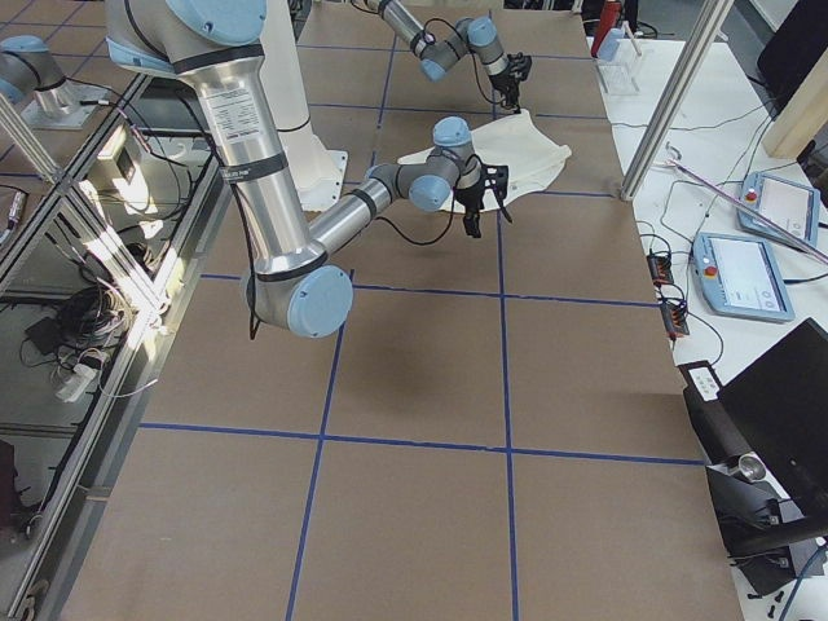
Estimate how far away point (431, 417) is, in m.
1.046
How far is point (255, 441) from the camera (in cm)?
101.2
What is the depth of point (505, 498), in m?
0.951
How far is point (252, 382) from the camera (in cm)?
109.2
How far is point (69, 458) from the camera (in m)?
1.700
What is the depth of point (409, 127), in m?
1.643
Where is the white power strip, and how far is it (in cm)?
(82, 377), 185.3 cm
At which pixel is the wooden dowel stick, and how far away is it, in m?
(625, 23), 1.936 m
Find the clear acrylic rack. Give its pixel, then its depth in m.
(620, 75), 1.983 m
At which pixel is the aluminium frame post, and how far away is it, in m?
(675, 88), 1.139 m
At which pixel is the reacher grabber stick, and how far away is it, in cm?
(802, 241), 143.3 cm
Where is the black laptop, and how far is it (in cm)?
(779, 403), 86.3 cm
